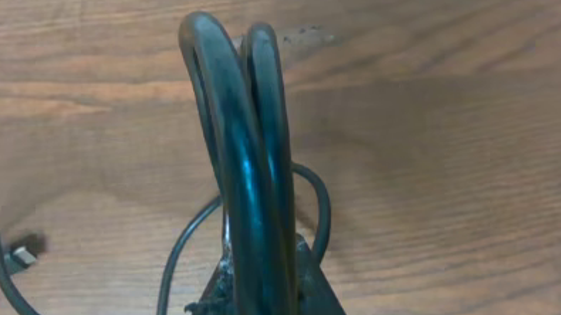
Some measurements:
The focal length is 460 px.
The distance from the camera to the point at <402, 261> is 32 cm.
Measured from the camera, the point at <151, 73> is 37 cm away.
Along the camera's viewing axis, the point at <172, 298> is 32 cm out.
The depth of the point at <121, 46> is 37 cm.
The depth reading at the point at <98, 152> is 35 cm.
